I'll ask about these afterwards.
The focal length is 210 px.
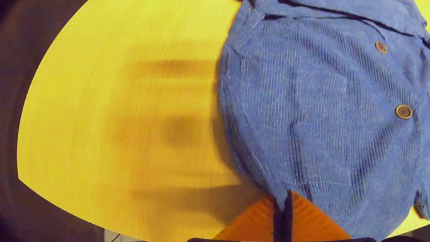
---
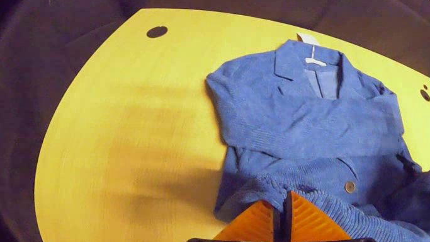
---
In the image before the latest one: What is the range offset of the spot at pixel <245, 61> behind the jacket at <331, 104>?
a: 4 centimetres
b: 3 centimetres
b
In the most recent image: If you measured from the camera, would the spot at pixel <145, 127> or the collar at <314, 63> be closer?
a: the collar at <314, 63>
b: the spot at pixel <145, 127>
b
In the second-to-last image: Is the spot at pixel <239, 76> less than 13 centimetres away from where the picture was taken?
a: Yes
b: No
b
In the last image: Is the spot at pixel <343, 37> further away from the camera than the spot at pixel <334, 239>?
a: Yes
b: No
a
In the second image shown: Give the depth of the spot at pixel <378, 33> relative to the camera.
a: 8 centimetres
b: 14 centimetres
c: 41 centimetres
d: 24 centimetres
c
